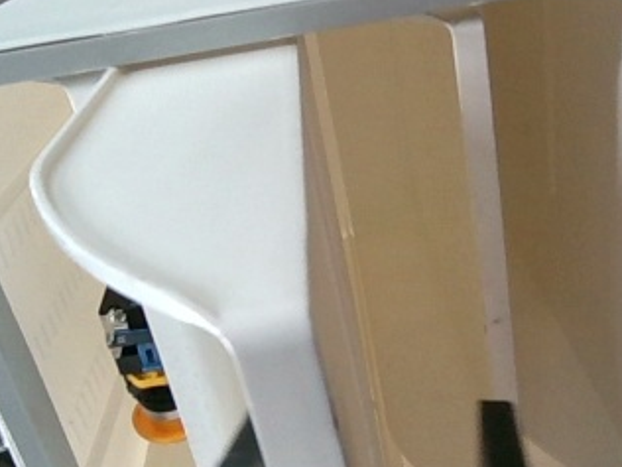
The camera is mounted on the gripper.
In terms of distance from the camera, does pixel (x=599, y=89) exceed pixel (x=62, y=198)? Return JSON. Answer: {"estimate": true}
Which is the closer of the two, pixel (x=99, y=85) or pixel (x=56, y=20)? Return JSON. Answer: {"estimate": "pixel (x=99, y=85)"}
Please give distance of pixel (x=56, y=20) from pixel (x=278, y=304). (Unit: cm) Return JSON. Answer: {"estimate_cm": 21.5}
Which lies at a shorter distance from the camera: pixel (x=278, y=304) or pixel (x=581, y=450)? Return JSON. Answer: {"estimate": "pixel (x=278, y=304)"}
